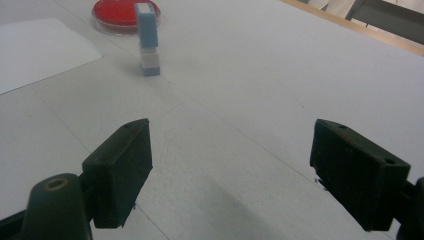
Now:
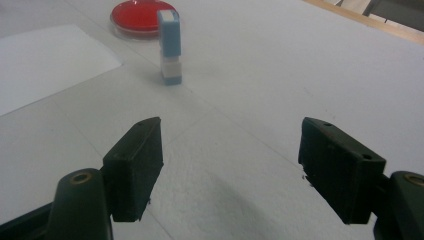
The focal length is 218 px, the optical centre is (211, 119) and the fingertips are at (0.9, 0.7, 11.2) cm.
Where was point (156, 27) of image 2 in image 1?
[137, 21]
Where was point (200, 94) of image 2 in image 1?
[177, 84]
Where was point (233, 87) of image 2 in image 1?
[210, 79]
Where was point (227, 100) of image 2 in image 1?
[203, 90]
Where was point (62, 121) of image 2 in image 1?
[41, 108]
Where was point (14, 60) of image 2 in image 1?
out of view
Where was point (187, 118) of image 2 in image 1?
[164, 106]
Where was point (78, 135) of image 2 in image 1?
[57, 122]
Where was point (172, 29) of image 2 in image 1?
[148, 21]
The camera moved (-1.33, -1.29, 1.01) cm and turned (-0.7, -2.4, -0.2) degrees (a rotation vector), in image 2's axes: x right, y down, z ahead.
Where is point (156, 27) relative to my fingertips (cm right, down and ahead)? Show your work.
In image 1: (137, 21)
Lens distortion: small
With the camera's turn undone = (137, 21) rotated by (0.7, 2.4, 0.2) degrees = (147, 19)
Shift in x = 147 - 156 = -9 px, too small to triangulate
Depth ≈ 23.9 cm
Right of the camera = (x - centre x) · depth / focal length = (156 - 211) · 23.9 / 218 = -6.0 cm
Down from the camera = (y - centre y) · depth / focal length = (27 - 119) · 23.9 / 218 = -10.1 cm
Offset = (right, down, depth) - fingertips = (-6.0, -10.1, 23.9) - (0.9, 0.7, 11.2) = (-6.9, -10.8, 12.7) cm
Between the fingers? no
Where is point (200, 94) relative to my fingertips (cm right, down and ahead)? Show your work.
In image 1: (177, 84)
Lens distortion: small
With the camera's turn undone = (177, 84) rotated by (0.7, 2.4, 0.2) degrees = (186, 81)
Shift in x = 186 - 200 = -14 px
Pixels from centre = 186 - 211 = -25 px
Depth = (focal length · move right - pixels from centre · move ahead) / shift = (218 · (-1.33) - (-25) · 1.01) / (-14) = (-289.94 - (-25.25)) / (-14) = -264.69 / (-14) = 18.9 cm
Right of the camera = (x - centre x) · depth / focal length = (200 - 211) · 18.9 / 218 = -1.0 cm
Down from the camera = (y - centre y) · depth / focal length = (94 - 119) · 18.9 / 218 = -2.2 cm
Offset = (right, down, depth) - fingertips = (-1.0, -2.2, 18.9) - (0.9, 0.7, 11.2) = (-1.9, -2.9, 7.7) cm
Between the fingers? no
